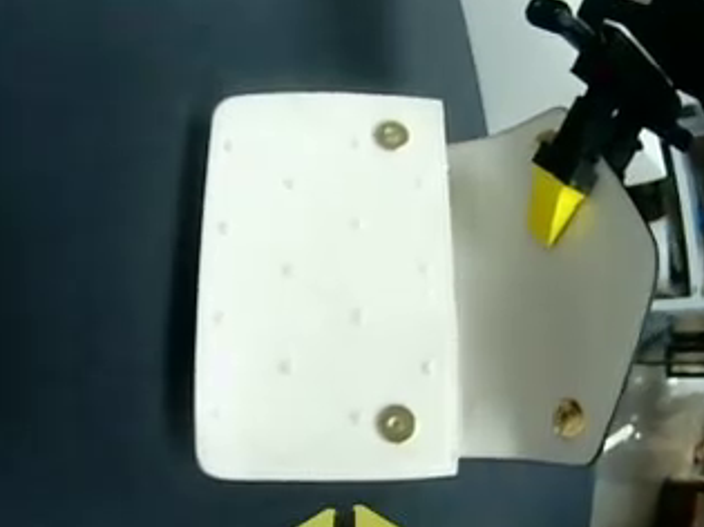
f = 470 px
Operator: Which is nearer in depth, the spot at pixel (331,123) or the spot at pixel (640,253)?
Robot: The nearer one is the spot at pixel (640,253).
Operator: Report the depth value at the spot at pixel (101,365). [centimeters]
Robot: It's about 21.6 cm away.
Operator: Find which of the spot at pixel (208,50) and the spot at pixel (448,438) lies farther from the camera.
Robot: The spot at pixel (208,50) lies farther out.
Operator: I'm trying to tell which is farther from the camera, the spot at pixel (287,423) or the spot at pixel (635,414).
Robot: The spot at pixel (635,414) is further.
